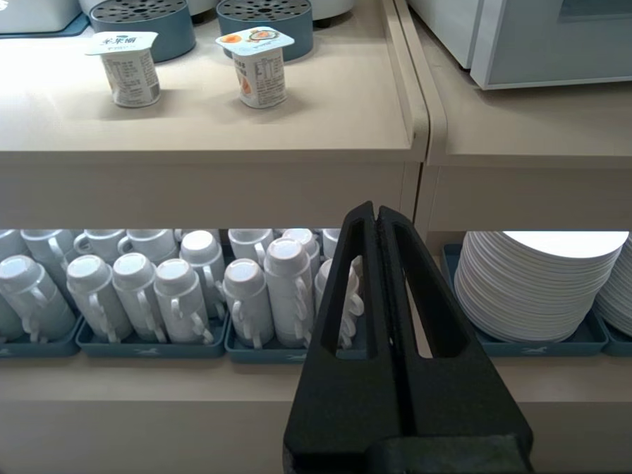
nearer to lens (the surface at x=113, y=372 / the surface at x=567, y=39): The surface at x=567, y=39
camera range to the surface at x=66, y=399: 0.806 m
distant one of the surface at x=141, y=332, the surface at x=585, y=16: The surface at x=141, y=332
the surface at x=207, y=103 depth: 0.497 m
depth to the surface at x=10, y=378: 0.838 m
